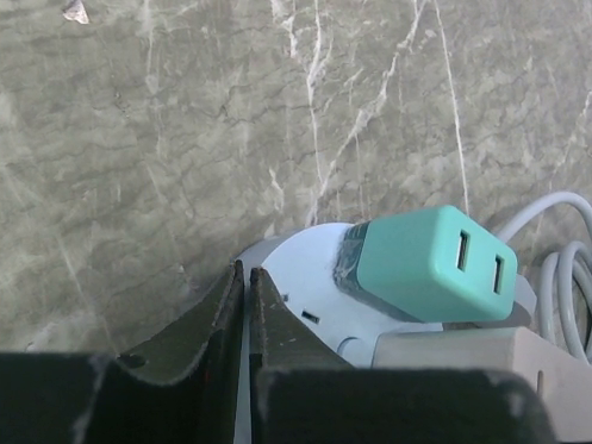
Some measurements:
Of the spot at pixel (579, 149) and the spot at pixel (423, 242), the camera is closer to the spot at pixel (423, 242).
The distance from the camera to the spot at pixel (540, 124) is 33.5cm.
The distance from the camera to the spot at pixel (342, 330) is 17.0cm.
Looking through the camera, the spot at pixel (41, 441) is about 2.9cm away.
